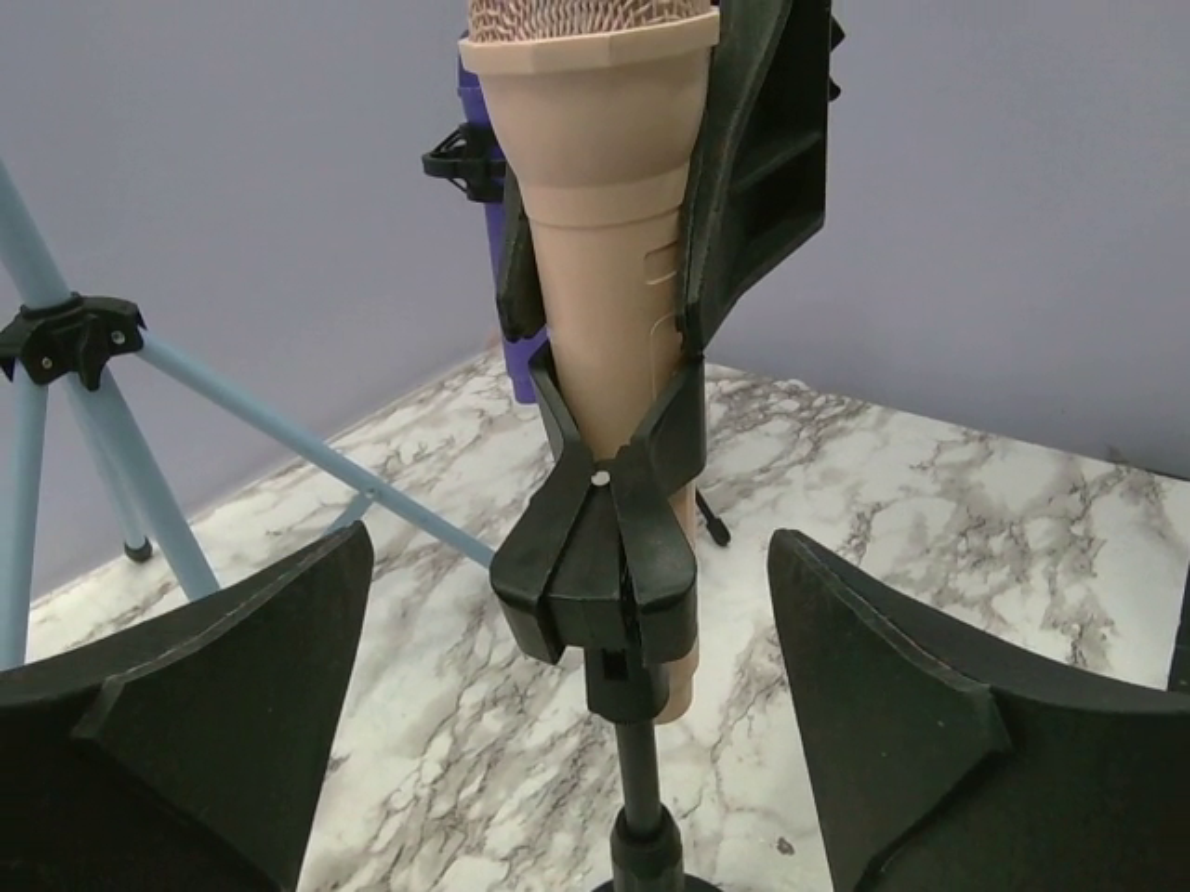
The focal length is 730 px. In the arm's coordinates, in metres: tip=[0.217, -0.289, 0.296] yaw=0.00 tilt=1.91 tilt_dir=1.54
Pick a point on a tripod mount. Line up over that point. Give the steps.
Tripod mount: pixel (592, 571)
Spot straight below the gripper: (568, 547)
Error right in the picture ≈ 0.005 m
Error up in the picture ≈ -0.011 m
Picture right, in the arm's axes = (cos(yaw), sin(yaw)) = (cos(0.00), sin(0.00)) = (1.000, 0.000)
Picture up, in the arm's axes = (-sin(yaw), cos(yaw)) = (0.000, 1.000)
Move = error right · picture right + error up · picture up = 0.005 · (1.000, 0.000) + (-0.011) · (0.000, 1.000) = (0.005, -0.011) m
Goal = tip + move = (0.217, -0.289) + (0.005, -0.011) = (0.222, -0.300) m
Distance to move = √(0.005² + (-0.011)²) = 0.012 m
Lined up already (within 0.02 m)? 0.012 < 0.02, so yes
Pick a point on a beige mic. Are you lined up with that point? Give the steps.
Beige mic: pixel (592, 82)
Spot straight below the gripper: (568, 547)
Error right in the picture ≈ 0.013 m
Error up in the picture ≈ 0.024 m
Picture right, in the arm's axes = (cos(yaw), sin(yaw)) = (cos(0.00), sin(0.00)) = (1.000, 0.000)
Picture up, in the arm's axes = (-sin(yaw), cos(yaw)) = (0.000, 1.000)
Move = error right · picture right + error up · picture up = 0.013 · (1.000, 0.000) + 0.024 · (0.000, 1.000) = (0.013, 0.024) m
Goal = tip + move = (0.217, -0.289) + (0.013, 0.024) = (0.230, -0.265) m
Distance to move = √(0.013² + 0.024²) = 0.027 m
Lined up (within 0.02 m)? 0.027 ≥ 0.02, so no
